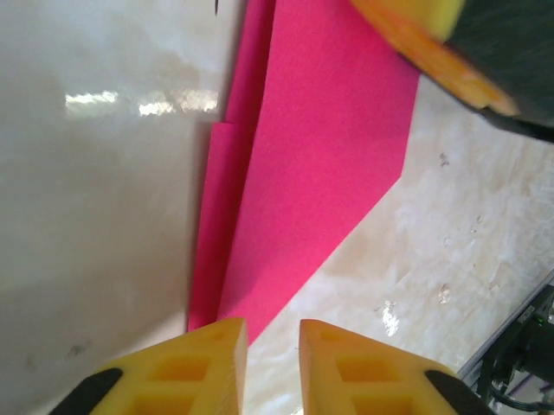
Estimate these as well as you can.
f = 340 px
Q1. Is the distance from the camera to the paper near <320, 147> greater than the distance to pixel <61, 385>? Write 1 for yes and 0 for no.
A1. 1

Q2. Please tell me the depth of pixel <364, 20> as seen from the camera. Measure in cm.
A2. Estimated at 11.2cm.

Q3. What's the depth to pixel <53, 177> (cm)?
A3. Approximately 7.3cm.

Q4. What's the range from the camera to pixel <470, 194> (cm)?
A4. Roughly 21.1cm from the viewpoint.

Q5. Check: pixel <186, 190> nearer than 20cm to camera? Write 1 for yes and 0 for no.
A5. 1

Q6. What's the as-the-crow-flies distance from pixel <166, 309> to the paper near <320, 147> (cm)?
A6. Close to 7.2cm.

